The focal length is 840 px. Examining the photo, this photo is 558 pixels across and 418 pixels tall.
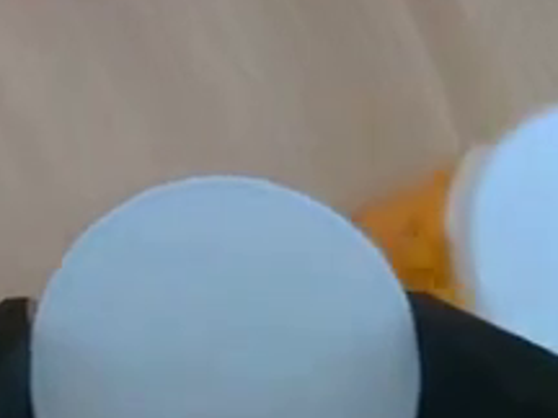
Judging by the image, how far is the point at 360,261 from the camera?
100mm

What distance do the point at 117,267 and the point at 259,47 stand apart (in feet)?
0.378

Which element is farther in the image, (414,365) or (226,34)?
(226,34)

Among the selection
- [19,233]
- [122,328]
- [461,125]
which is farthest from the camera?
[461,125]

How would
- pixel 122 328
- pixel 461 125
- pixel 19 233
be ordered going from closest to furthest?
pixel 122 328 → pixel 19 233 → pixel 461 125

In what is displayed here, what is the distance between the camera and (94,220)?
0.605 feet

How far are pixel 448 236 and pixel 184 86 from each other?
0.080 m

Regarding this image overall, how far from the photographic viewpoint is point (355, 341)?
0.098m

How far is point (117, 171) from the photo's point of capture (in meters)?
0.187

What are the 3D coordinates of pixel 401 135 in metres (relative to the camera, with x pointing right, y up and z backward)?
(0.028, 0.018, -0.207)

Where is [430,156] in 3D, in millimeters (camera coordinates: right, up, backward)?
(35, 13, -208)

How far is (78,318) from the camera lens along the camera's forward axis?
0.093m

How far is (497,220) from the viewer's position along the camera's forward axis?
5.34 inches

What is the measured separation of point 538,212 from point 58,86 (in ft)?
0.347

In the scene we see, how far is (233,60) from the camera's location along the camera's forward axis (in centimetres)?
19.8

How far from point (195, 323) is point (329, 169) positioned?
11.0cm

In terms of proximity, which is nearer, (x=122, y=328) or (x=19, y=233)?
(x=122, y=328)

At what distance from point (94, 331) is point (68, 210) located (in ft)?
0.310

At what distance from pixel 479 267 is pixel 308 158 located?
0.237 ft

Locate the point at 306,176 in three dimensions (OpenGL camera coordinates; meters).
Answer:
(0.005, 0.008, -0.199)

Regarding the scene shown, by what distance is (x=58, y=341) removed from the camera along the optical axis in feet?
0.303

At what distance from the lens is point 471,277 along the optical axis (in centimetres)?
13.5
